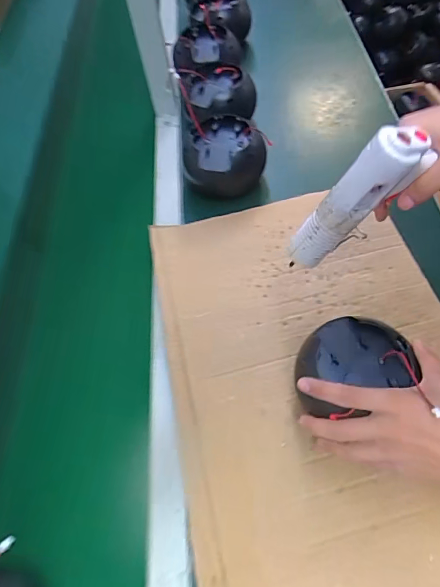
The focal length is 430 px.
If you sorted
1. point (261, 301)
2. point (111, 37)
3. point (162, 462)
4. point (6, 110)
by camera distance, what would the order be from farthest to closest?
1. point (6, 110)
2. point (111, 37)
3. point (261, 301)
4. point (162, 462)

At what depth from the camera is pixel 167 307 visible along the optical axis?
1.840ft

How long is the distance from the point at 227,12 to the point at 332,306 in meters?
0.66

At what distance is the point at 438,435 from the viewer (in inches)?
14.07

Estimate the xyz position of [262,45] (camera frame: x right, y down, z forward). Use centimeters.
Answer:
(9.8, -56.5, 92.0)

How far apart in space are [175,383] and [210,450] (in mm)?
85

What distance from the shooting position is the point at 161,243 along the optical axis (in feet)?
2.05

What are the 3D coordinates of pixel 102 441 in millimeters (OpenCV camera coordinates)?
(-154, 191, 588)

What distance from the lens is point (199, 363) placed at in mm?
527

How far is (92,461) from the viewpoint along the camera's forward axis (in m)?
0.58

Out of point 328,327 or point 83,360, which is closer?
point 328,327

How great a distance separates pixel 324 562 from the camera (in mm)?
428

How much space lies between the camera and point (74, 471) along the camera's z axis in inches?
22.37

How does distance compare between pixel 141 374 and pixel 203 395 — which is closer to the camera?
pixel 203 395

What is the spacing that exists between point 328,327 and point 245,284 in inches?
5.99

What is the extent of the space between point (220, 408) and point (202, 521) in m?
0.11

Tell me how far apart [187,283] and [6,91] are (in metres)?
0.82

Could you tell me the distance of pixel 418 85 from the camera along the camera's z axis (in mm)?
1432

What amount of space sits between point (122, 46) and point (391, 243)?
53.9 centimetres

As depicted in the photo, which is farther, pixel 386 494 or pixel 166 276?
pixel 166 276

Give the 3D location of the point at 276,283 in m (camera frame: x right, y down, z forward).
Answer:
(0.078, -0.015, 0.585)

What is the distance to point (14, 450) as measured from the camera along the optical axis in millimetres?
561

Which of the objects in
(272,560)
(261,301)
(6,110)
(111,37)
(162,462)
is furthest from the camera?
(6,110)
